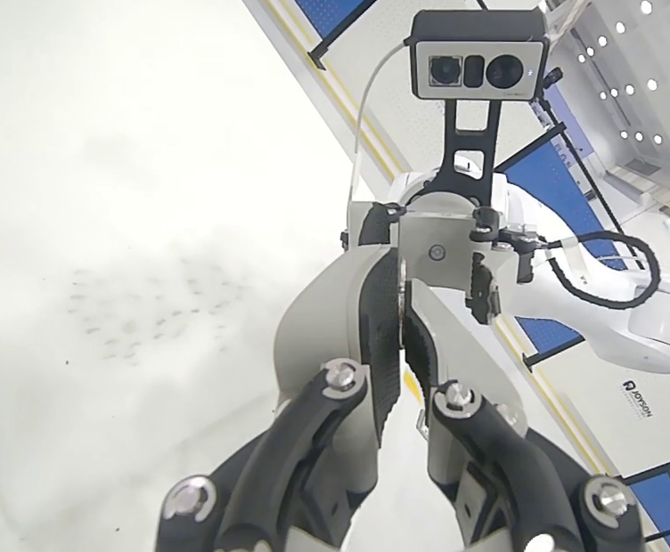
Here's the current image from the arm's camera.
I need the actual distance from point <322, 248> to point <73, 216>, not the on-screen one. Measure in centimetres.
26.5 cm

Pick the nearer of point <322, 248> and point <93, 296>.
point <93, 296>

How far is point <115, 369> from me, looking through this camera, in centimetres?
26.1 cm

